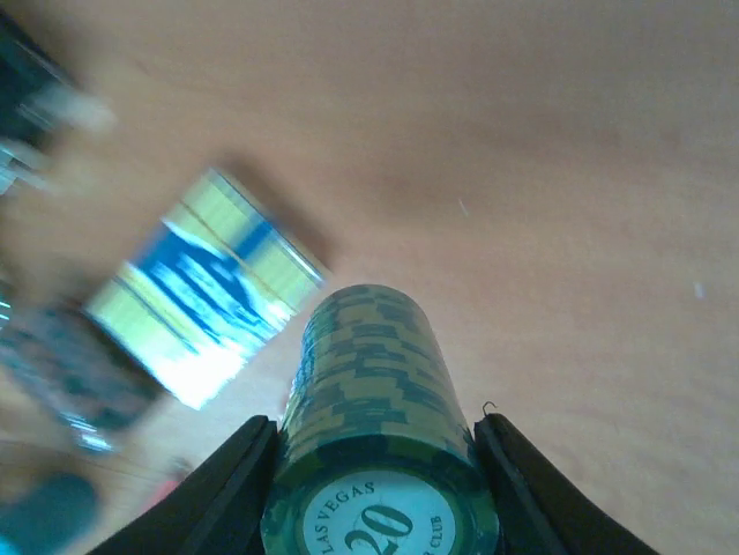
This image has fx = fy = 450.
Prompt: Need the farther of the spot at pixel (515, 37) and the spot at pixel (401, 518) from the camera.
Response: spot at pixel (515, 37)

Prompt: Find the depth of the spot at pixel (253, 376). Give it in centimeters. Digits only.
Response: 23

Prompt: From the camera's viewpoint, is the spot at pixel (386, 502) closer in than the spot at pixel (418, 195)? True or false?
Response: True.

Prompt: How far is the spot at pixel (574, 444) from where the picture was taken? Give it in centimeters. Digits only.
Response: 23

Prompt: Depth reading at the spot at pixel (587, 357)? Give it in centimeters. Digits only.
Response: 22

